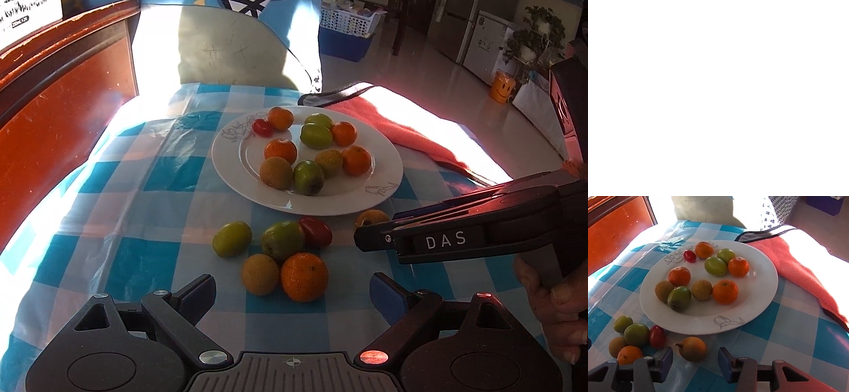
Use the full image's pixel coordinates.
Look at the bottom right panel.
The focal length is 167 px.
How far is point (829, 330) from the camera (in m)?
0.15
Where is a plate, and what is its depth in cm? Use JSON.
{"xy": [763, 304], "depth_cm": 18.1}
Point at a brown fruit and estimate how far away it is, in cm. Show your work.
Position in the image: (692, 348)
Opposite edges: (685, 338), (700, 361)
Apparent span = √((700 - 685)² + (361 - 338)²) = 27 px
True span ≈ 2.8 cm
Depth = focal length · true span / apparent span = 167 · 2.8 / 27 = 17.3 cm
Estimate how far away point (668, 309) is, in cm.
21.5
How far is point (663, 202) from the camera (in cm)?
40.0
